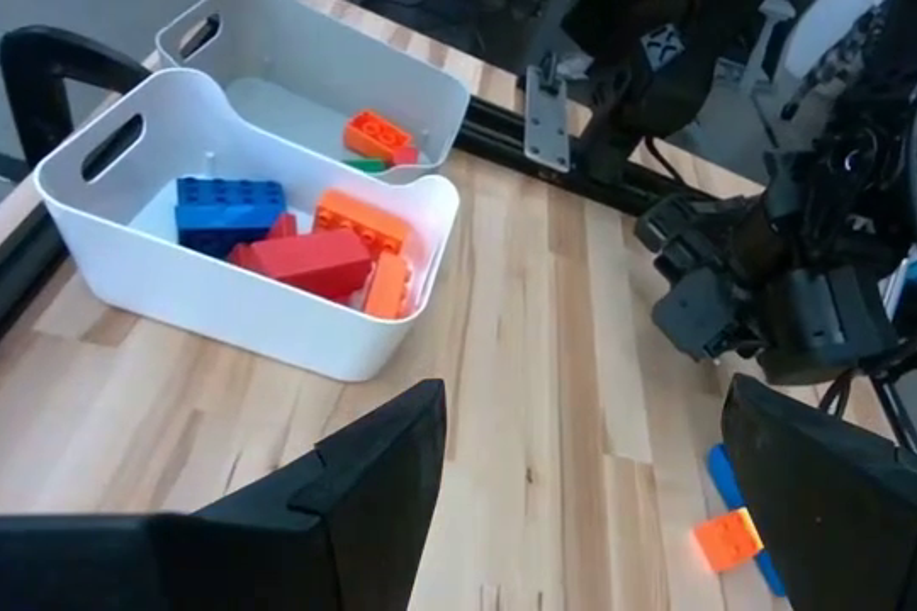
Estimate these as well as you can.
Looking at the image, are the gripper's fingertips to the left or to the right of the orange two-by-two block at (727, 537)?
A) left
B) right
A
Horizontally in the image, which side of the gripper is the small red block at (320, 262) on?
A) right
B) left
B
Should a helper move the blue block at (199, 192) left or right, as seen here, to put it in line with the gripper?
A) right
B) left
A
Will moving the gripper forward by 10 cm undershoot the orange two-by-two block at (727, 537) at the fingertips?
A) No
B) Yes
B
In the wrist camera image, which vertical direction is the orange two-by-two block at (727, 537) from the small red block at (320, 262)? Choose down or up.
A) up
B) down
B
